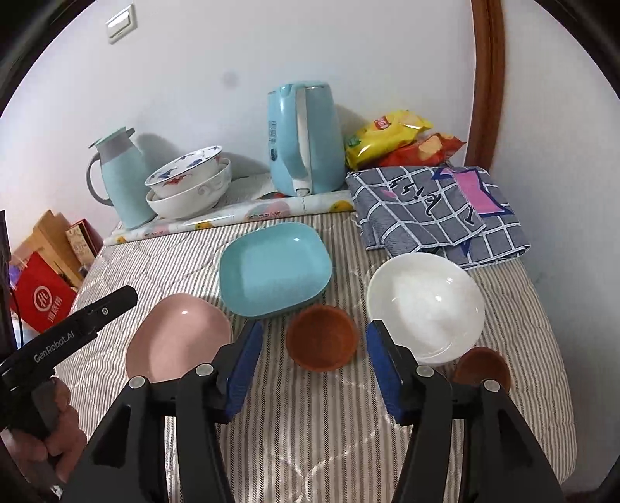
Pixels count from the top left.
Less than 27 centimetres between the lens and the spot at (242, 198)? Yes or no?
No
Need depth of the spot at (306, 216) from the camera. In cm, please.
39.8 centimetres
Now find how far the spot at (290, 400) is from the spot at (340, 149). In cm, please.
39.3 centimetres
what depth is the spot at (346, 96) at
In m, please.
0.412 metres
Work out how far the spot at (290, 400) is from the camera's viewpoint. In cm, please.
21.3 centimetres
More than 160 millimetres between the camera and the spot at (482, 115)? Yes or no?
Yes
